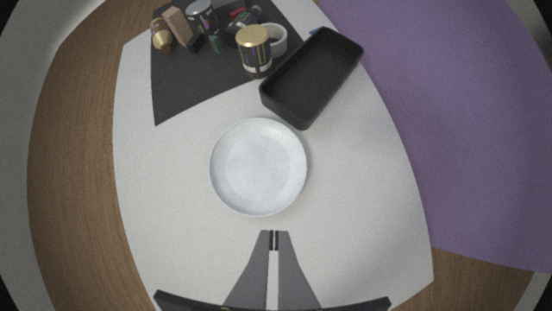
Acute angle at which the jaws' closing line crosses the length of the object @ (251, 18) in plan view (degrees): 70
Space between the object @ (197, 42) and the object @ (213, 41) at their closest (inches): 2.1
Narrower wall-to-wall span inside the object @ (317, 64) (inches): 4.6
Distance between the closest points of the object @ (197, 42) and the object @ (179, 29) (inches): 0.6
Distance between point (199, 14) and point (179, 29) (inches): 2.9
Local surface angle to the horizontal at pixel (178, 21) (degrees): 90
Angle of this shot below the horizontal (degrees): 78
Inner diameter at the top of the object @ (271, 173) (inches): 7.5
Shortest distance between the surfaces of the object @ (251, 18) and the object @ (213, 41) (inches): 0.5
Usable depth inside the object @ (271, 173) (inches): 0.8
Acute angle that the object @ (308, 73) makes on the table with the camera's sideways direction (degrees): 52
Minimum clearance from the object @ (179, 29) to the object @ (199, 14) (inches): 0.4
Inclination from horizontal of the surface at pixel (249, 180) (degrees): 0
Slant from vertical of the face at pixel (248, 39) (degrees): 88
